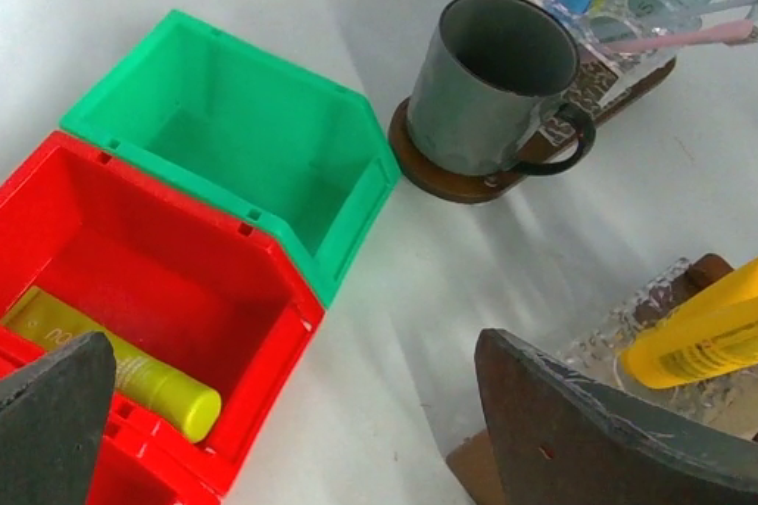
Question: Horizontally speaking, is the lime-yellow tube at (751, 320) right of the tool tip? Reply YES or NO.
Answer: YES

Question: Forward gap along the gripper's pointing direction between gripper tips and the lime-yellow tube at (751, 320) in m? Number only.
Answer: 0.067

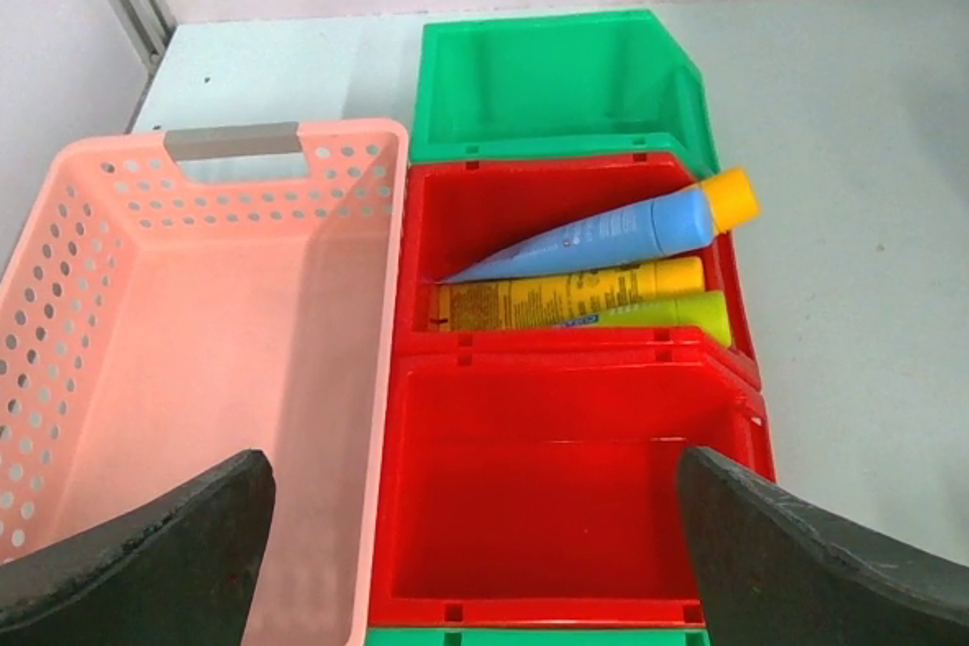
Question: Horizontally speaking, is the pink basket at (181, 346) right of the tool tip? Reply YES or NO.
Answer: NO

Question: Forward gap along the gripper's pointing direction between gripper tips and the pink basket at (181, 346) in m? Number only.
Answer: 0.212

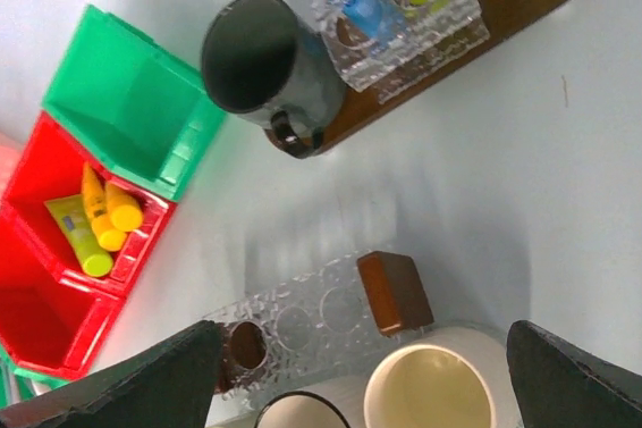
Question: Horizontally speaking, is the dark mug at (287, 81) right of the tool tip? Reply YES or NO.
Answer: NO

Question: Forward gap along the gripper's pointing direction between gripper tips and the cream mug at (441, 409) in m? Number only.
Answer: 0.082

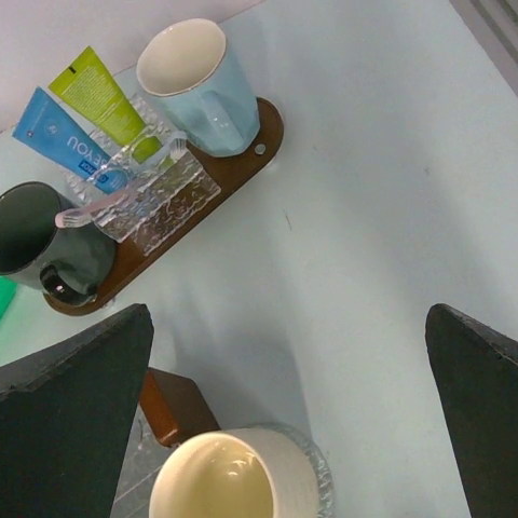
Question: Horizontally speaking, is the blue tube at (48, 130) right of the tool tip? Reply YES or NO.
Answer: NO

Question: Forward gap along the gripper's pointing direction between gripper tips and the pale blue mug at (175, 78) in m? Number only.
Answer: 0.303

